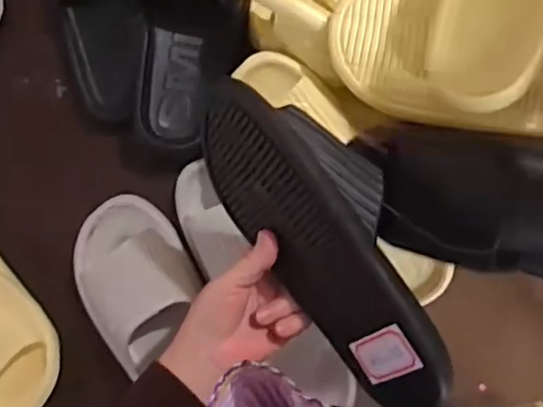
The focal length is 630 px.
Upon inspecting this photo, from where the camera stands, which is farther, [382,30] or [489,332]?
[489,332]

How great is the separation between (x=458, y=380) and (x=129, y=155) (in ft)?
1.319

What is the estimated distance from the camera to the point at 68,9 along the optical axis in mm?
661

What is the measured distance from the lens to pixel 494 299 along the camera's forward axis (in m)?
0.609

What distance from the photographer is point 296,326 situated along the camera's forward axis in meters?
0.483

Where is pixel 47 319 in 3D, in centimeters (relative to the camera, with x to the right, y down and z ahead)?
(-22.3, 11.6, 61.8)

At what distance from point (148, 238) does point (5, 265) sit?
164 mm

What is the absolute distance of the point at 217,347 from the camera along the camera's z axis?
1.560 ft

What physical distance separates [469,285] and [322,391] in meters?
0.176

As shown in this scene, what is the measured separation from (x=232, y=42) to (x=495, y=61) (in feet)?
0.854

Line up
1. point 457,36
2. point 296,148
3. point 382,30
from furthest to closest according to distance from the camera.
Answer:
point 382,30
point 457,36
point 296,148

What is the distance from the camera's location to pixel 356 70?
521mm

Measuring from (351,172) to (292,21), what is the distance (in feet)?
0.604

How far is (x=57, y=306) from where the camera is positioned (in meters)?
0.638

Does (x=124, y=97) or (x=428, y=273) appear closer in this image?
(x=428, y=273)

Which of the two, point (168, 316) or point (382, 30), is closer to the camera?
point (382, 30)

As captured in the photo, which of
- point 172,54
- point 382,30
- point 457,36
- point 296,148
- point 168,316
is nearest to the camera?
point 296,148

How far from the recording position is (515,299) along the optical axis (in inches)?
23.90

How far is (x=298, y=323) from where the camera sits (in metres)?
0.484

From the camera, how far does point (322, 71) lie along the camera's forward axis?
0.563m

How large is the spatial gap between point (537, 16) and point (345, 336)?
262mm

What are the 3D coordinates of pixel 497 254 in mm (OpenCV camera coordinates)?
(167, 38, 466)

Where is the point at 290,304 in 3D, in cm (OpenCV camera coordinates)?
(1.5, 8.0, 49.3)
